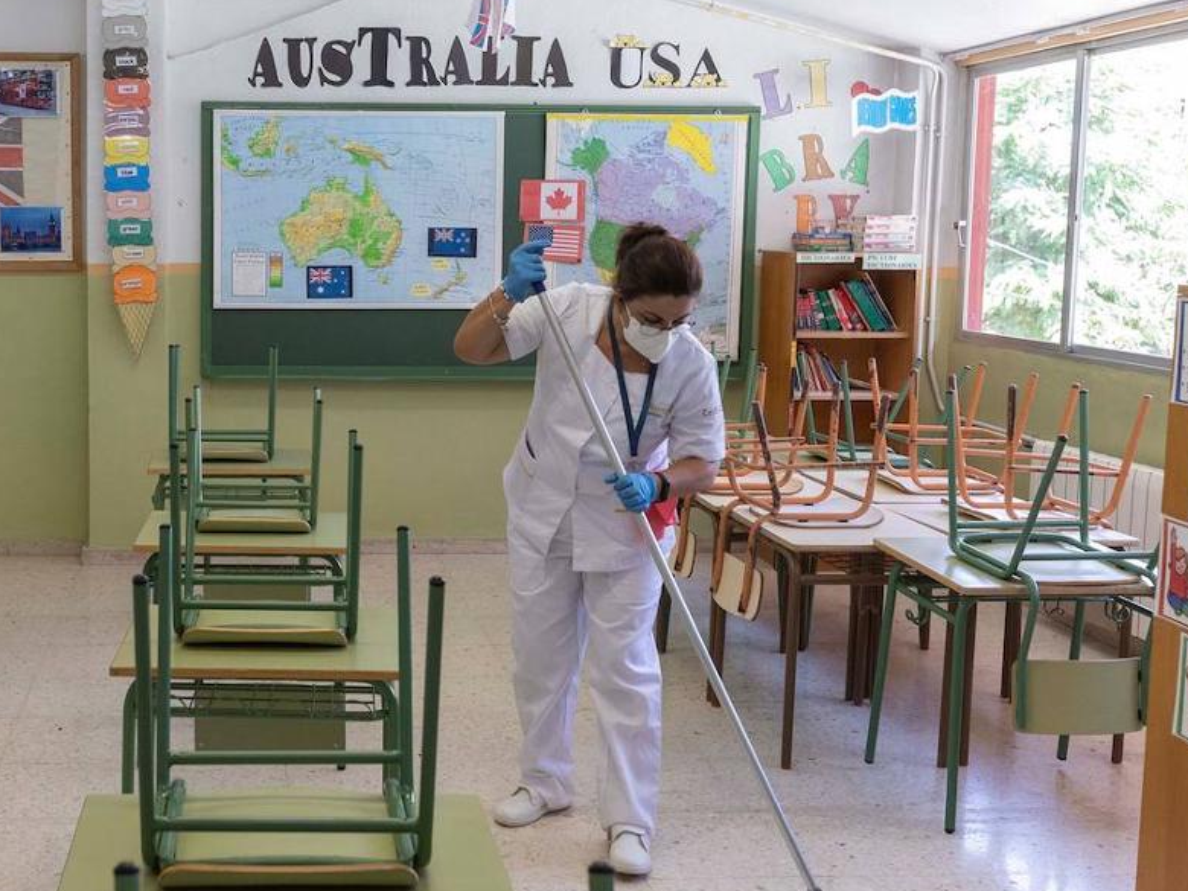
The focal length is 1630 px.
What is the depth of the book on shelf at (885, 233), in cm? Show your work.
Endpoints: (858, 233), (918, 233)
Actual size ≈ 24.2 cm
Size in pixels = 918 - 858 = 60 px
Depth = focal length × actual size / size in pixels = 1630 × 24.2 / 60 = 657.4 cm
